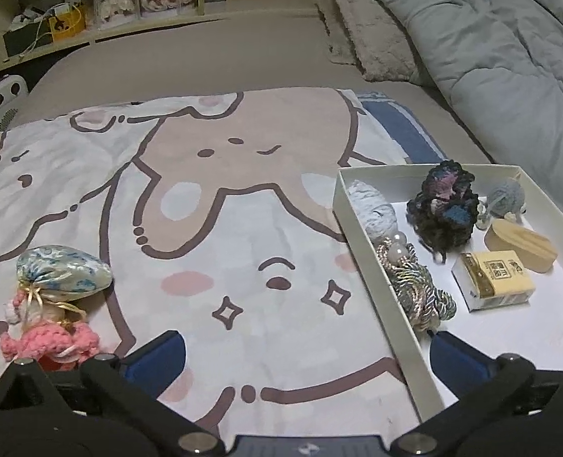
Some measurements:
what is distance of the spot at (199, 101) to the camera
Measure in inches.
Somewhere near 22.5 inches.
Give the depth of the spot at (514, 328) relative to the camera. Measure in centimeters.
Close to 29.4 centimeters.
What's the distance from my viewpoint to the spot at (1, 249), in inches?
Maybe 13.7 inches.
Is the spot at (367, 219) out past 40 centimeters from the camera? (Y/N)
N
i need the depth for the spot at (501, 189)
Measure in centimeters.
About 39.1 centimeters.
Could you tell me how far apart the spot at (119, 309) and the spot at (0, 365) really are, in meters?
Somewhere around 0.135 meters.
